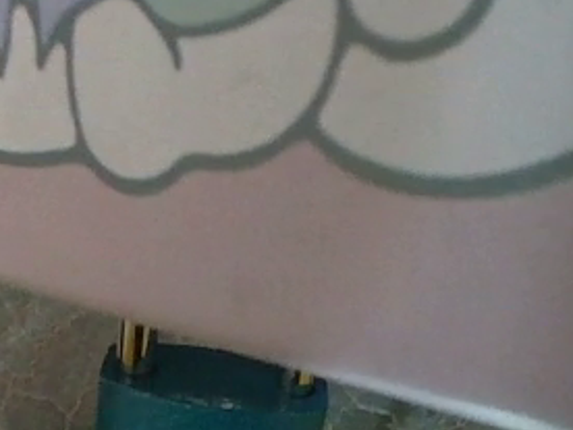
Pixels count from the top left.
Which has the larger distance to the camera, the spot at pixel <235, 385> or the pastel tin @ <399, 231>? The spot at pixel <235, 385>
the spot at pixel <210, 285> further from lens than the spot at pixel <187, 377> No
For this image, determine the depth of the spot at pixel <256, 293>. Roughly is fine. 5 centimetres
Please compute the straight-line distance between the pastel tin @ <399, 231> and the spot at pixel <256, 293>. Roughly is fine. 1 centimetre
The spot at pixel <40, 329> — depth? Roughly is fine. 17 centimetres
